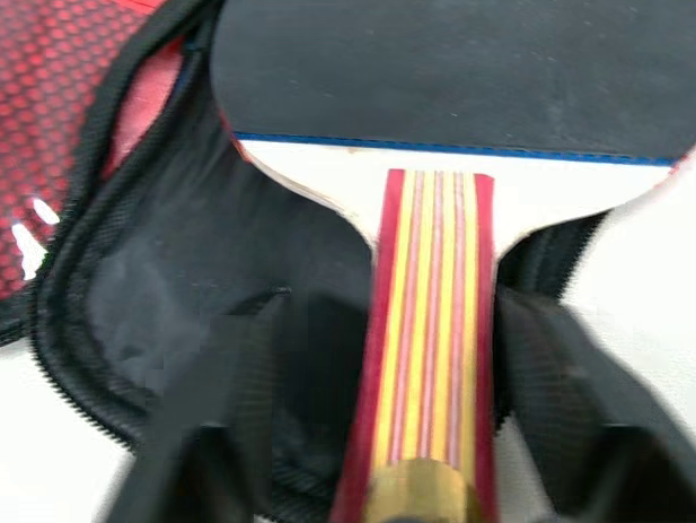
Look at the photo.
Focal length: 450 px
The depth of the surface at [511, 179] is 0.110 metres.
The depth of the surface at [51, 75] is 0.143 metres.
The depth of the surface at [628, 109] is 0.113 metres.
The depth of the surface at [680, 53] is 0.115 metres.
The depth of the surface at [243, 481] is 0.069 metres.
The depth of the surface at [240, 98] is 0.123 metres.
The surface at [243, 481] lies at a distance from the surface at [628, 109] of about 0.122 metres.
